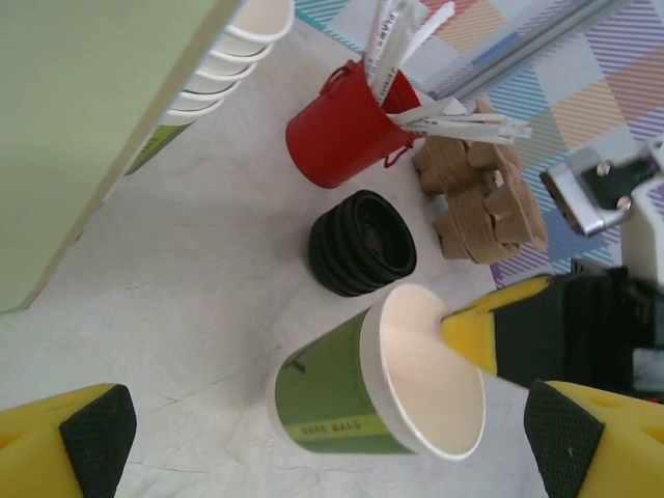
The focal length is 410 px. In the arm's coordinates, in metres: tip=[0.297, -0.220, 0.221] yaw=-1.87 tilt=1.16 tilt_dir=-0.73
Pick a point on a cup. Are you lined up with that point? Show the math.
Cup: at (342, 399)
Where the gripper would land if lowered vertically: (66, 453)
Gap right in the image ≈ 0.081 m
Gap up in the image ≈ 0.022 m
Image right, in the arm's axes = (cos(yaw), sin(yaw)) = (cos(-1.87), sin(-1.87)) = (-0.295, -0.956)
Image up, in the arm's axes = (-sin(yaw), cos(yaw)) = (0.956, -0.295)
Move = gap right · image right + gap up · image up = 0.081 · (-0.295, -0.956) + 0.022 · (0.956, -0.295) = (-0.003, -0.084) m
Target = tip + move = (0.297, -0.220) + (-0.003, -0.084) = (0.294, -0.304) m
Length of the move = √((-0.003)² + (-0.084)²) = 0.084 m
Lined up (within 0.02 m)? 0.084 ≥ 0.02, so no
